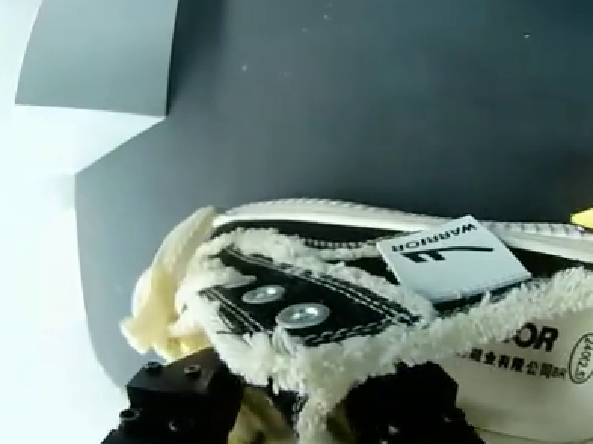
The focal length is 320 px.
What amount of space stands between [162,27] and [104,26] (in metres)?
0.061

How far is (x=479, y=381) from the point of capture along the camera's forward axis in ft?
0.309

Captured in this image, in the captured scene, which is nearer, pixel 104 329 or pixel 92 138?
pixel 92 138

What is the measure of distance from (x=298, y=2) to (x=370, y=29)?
6.1cm

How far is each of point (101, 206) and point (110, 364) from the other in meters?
0.279

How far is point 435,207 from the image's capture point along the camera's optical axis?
0.421 feet

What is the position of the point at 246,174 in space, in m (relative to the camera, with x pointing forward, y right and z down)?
(0.199, -0.031, -0.030)

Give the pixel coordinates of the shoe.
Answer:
(400, 326)

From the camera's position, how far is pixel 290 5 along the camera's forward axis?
17.2 cm

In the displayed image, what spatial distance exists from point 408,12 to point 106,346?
1.925ft

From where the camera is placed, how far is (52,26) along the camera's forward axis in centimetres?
16.0

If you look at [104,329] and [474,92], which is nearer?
[474,92]

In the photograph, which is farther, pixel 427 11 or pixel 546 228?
pixel 427 11

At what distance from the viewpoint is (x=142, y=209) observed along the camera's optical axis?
0.297 m

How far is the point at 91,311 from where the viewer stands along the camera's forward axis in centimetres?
48.4

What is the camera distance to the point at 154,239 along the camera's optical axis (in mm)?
282

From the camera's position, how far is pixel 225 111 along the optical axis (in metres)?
0.211

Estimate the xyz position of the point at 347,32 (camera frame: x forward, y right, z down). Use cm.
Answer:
(14.9, 2.8, -10.2)
